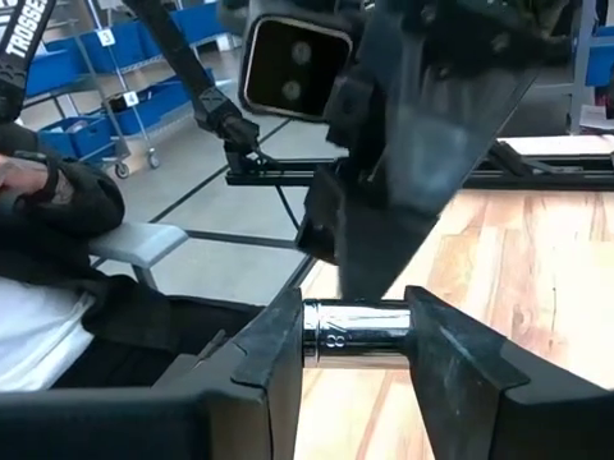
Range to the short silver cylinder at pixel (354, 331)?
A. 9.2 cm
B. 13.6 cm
A. 9.2 cm
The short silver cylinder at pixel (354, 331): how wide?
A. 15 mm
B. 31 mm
A. 15 mm
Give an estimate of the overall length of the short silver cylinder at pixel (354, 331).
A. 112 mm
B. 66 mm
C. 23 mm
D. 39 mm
C. 23 mm
